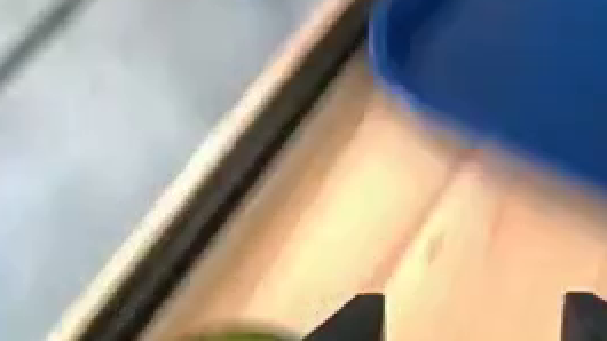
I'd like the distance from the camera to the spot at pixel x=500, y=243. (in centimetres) It's roughly 36.7 centimetres from the lens.
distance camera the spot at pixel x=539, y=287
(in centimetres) I'd say 34.8 centimetres.
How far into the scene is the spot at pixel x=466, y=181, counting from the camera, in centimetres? Estimated at 39.1 centimetres.
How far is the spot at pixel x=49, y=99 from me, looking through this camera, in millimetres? I'd say 1791 millimetres.
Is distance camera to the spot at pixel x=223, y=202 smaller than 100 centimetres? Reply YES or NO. YES.
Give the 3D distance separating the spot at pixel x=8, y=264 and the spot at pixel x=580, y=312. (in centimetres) Roughly 160.7 centimetres.
